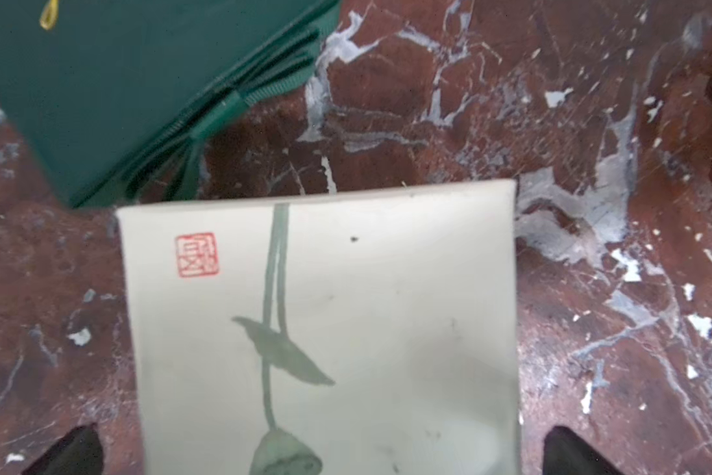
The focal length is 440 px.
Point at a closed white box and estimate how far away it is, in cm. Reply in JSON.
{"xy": [381, 358], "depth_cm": 9.7}
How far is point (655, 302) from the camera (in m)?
0.148
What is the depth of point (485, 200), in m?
0.097
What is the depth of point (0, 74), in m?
0.106
